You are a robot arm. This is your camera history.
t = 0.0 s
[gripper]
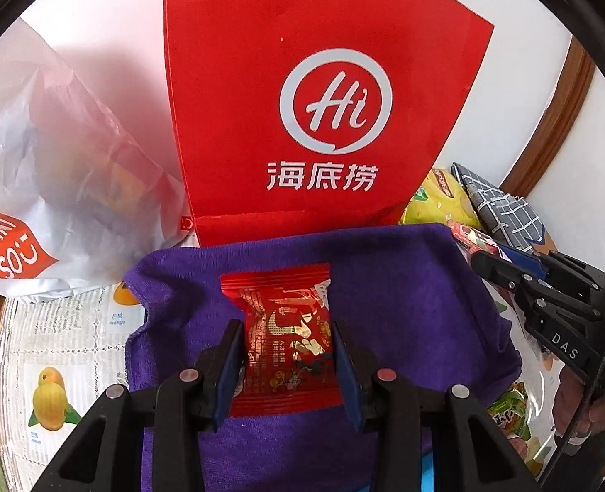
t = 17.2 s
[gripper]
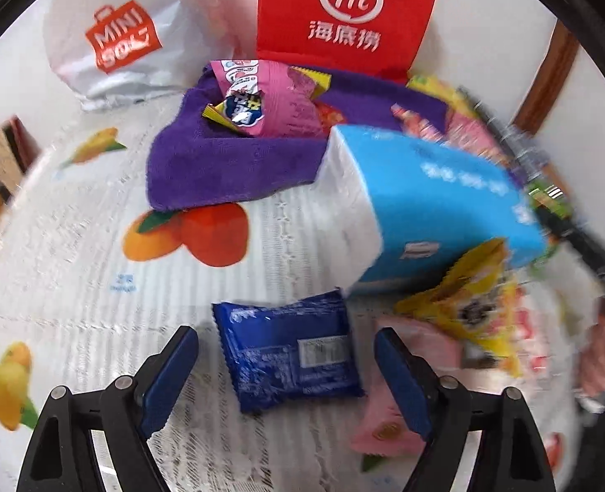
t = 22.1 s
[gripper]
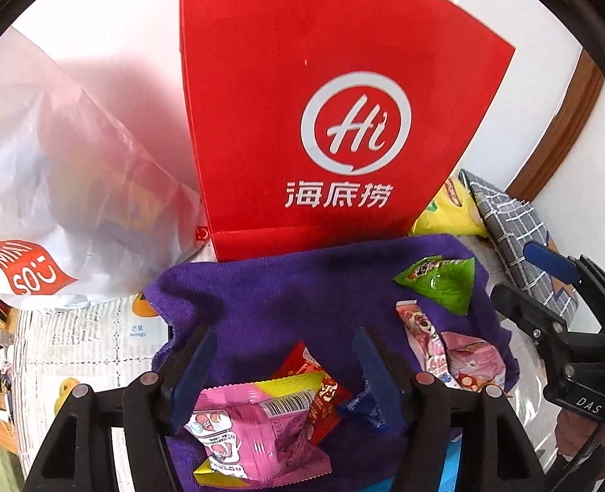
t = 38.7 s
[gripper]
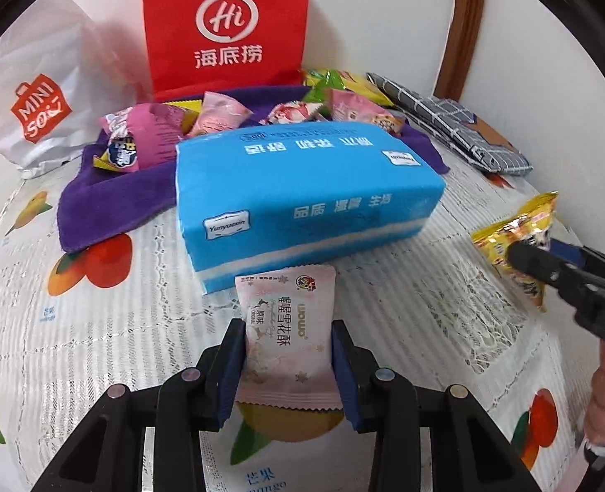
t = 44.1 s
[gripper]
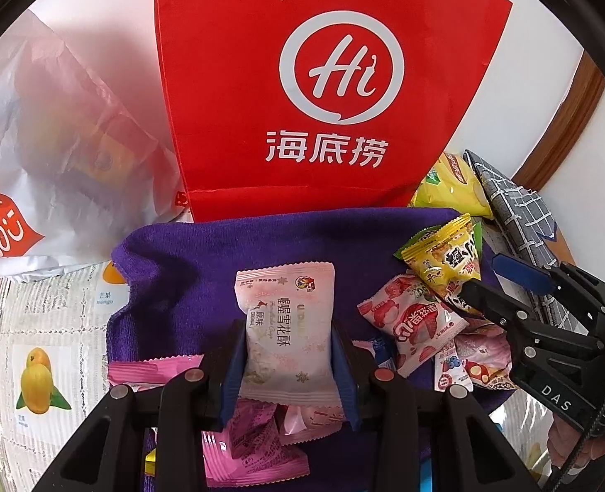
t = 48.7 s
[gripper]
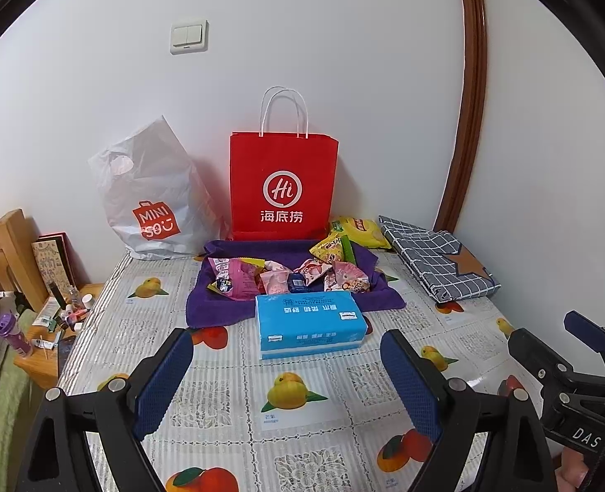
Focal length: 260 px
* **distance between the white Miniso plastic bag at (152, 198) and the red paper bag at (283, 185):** 27.7 cm
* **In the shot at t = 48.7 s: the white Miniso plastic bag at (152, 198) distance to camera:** 43.9 cm
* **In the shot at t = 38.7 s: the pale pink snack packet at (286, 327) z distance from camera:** 10.7 cm
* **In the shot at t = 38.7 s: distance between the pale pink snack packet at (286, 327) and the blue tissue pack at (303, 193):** 5.9 cm
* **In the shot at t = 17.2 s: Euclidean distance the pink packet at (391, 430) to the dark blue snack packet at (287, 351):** 6.0 cm
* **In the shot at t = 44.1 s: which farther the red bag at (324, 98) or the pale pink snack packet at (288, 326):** the red bag
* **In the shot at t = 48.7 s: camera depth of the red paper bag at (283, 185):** 54.4 cm
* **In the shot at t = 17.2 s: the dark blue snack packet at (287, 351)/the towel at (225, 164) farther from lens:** the towel
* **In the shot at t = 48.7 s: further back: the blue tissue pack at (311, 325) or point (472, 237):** point (472, 237)
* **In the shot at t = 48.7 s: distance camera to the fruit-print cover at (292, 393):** 29.4 cm
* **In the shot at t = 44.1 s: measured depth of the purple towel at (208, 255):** 19.9 cm
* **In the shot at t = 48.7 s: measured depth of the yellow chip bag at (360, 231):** 66.8 cm
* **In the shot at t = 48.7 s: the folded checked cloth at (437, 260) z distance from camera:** 61.6 cm
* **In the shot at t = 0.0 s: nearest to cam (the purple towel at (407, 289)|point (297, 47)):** point (297, 47)
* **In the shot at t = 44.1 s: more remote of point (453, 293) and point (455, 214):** point (455, 214)
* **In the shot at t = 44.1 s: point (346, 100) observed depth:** 15.0 cm
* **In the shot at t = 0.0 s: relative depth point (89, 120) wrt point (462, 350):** -9.1 cm
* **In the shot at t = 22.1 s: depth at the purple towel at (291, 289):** 24.2 cm
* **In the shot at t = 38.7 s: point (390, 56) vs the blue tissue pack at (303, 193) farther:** point (390, 56)
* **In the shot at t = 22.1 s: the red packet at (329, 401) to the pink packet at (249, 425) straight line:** 7.8 cm
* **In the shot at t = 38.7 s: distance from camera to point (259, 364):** 9.9 cm
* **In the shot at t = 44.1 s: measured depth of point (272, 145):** 17.2 cm
